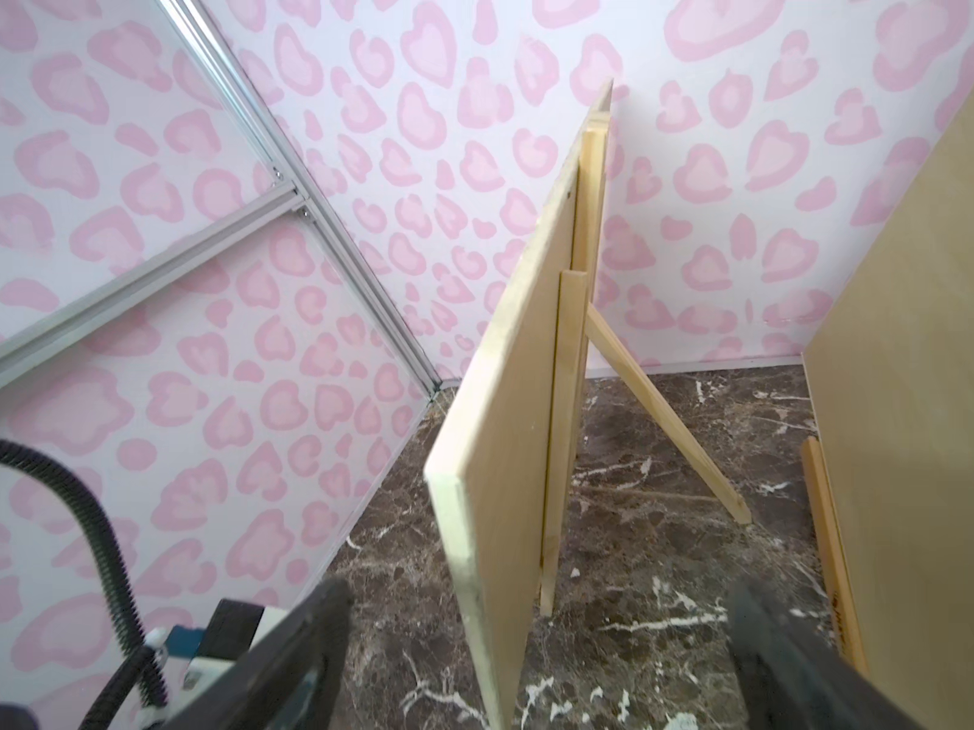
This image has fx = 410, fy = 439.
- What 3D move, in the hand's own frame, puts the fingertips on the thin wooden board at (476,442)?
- 1.3 cm left / 3.6 cm up / 0.8 cm forward.
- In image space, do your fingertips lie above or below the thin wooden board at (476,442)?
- Below.
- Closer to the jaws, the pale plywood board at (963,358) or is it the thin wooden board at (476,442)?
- The thin wooden board.
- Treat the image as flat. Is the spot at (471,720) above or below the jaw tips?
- Below.
